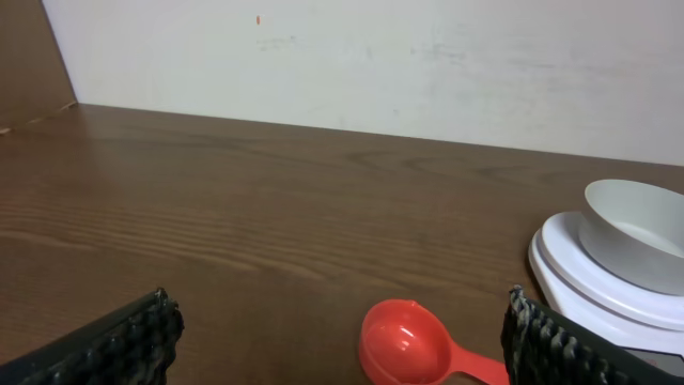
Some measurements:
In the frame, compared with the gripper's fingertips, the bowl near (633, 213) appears higher.
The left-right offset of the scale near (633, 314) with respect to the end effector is 221 mm right.
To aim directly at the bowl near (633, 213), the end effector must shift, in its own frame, down.
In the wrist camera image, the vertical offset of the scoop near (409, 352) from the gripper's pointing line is 141 mm down.
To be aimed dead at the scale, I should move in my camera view down.
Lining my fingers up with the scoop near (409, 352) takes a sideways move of 48 mm right.
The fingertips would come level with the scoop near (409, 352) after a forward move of 104 mm.
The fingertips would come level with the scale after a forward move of 125 mm.
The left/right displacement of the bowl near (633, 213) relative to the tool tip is 274 mm right.
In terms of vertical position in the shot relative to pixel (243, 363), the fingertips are further up.
